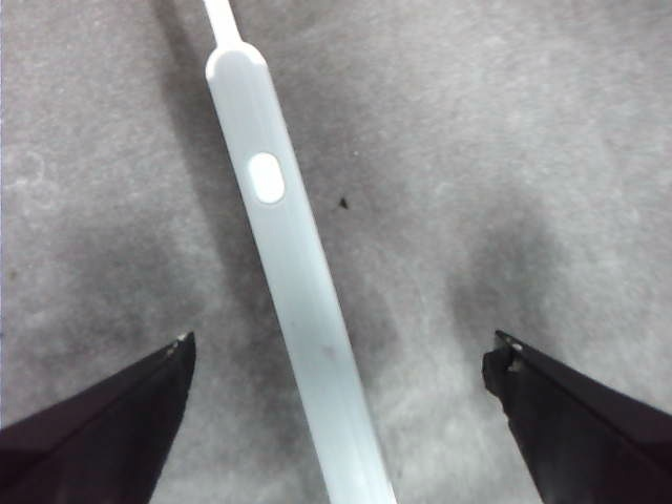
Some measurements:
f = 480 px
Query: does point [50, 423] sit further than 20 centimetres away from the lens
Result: No.
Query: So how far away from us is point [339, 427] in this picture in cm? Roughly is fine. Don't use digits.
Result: Fourteen centimetres.
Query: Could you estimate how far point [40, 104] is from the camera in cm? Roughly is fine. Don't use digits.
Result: Seventeen centimetres.
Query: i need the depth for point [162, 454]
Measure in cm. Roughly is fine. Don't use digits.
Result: Eleven centimetres.
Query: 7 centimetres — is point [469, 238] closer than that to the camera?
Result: No.
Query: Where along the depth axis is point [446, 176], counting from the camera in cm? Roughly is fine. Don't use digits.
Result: Seventeen centimetres.
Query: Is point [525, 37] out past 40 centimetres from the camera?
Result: No.
